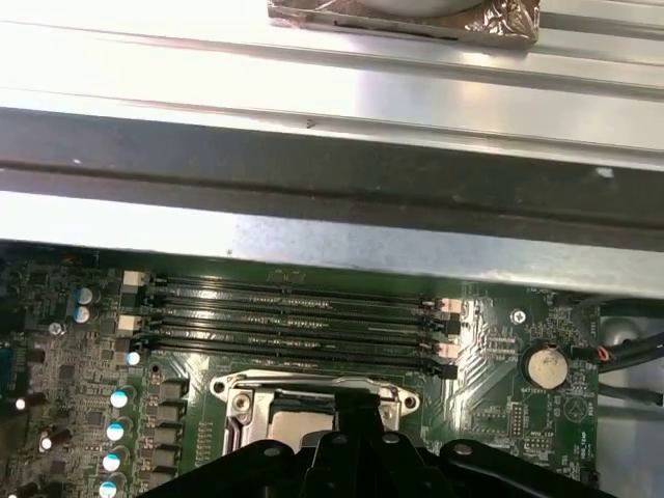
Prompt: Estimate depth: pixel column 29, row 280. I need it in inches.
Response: 7.9 inches.

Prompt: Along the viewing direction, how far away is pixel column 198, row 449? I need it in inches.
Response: 7.8 inches.

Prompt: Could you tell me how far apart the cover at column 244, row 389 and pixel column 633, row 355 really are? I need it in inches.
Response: 8.0 inches.

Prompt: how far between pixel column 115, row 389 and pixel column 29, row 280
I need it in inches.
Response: 2.7 inches.

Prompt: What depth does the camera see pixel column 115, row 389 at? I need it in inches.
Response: 7.8 inches.

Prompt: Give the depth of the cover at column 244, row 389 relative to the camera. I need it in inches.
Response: 7.7 inches.

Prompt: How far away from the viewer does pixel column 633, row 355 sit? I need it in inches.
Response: 8.5 inches.

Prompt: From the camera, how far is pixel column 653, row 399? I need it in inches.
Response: 8.7 inches.

